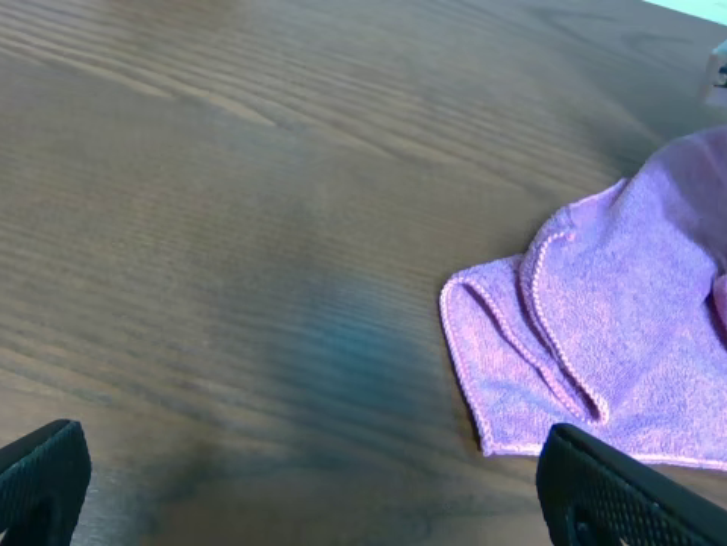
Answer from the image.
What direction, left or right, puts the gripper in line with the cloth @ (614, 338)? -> right
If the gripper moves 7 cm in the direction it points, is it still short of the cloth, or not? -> Yes.
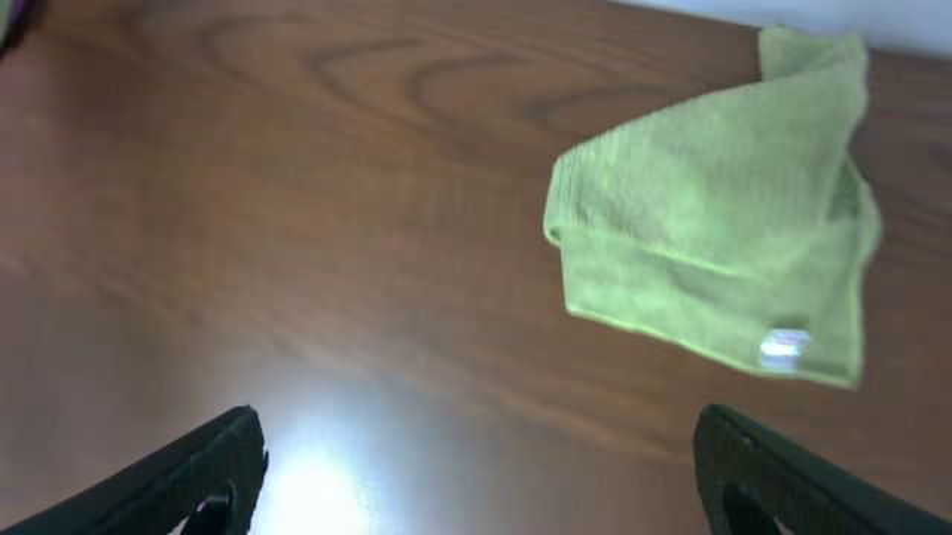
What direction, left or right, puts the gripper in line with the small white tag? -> right
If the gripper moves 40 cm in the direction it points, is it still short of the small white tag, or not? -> No.
